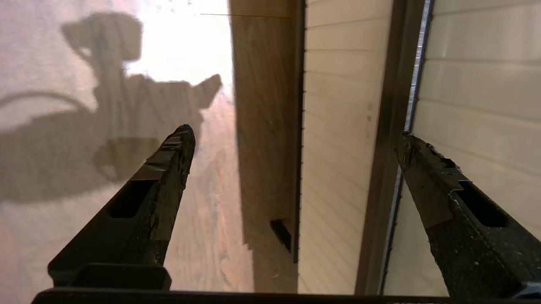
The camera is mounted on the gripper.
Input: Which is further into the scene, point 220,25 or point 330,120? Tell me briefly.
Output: Point 220,25 is more distant.
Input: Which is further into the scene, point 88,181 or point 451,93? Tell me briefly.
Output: Point 88,181 is more distant.
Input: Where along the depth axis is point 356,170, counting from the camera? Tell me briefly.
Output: Approximately 21.2 cm.
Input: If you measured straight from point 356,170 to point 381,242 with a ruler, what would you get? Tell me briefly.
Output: Just about 5.5 cm.
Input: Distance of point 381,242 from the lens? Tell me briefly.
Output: Maybe 18.6 cm.
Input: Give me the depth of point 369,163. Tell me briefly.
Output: Estimated at 19.4 cm.
